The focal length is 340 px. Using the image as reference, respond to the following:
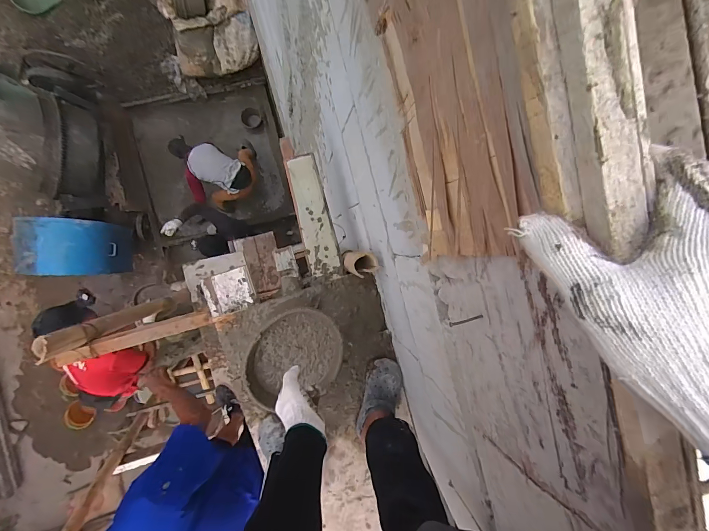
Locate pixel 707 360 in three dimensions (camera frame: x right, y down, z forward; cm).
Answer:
(16.1, 4.3, 15.6)

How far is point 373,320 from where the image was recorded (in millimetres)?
1044

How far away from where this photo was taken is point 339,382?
1.02m

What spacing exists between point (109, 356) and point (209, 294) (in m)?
1.32

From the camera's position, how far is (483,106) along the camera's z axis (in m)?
0.29

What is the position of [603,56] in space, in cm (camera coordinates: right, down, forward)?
(13.1, -11.0, 18.0)

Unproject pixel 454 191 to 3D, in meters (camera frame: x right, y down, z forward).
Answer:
(0.110, -0.081, 0.376)

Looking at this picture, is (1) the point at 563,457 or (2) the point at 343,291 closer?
(1) the point at 563,457

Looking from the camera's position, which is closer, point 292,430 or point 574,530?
point 574,530

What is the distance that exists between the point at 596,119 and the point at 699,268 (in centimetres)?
9.0

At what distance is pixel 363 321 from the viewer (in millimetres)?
1039

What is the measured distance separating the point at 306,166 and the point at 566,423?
2.776 feet

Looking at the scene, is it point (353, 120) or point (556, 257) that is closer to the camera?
point (556, 257)

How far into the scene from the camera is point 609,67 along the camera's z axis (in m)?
0.18

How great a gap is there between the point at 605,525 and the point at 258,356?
2.366 feet

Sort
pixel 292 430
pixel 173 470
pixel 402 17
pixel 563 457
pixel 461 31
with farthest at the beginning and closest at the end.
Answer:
pixel 173 470
pixel 292 430
pixel 402 17
pixel 563 457
pixel 461 31

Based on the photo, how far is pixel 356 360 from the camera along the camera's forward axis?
1028 millimetres

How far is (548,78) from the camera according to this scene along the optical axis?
19.9 cm

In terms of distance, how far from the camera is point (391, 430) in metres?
0.88

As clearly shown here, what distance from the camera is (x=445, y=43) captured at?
322mm

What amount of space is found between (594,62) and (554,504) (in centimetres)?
41.1

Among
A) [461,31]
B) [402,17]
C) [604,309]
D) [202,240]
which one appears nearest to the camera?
[604,309]

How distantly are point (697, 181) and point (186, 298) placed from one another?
213.6 cm
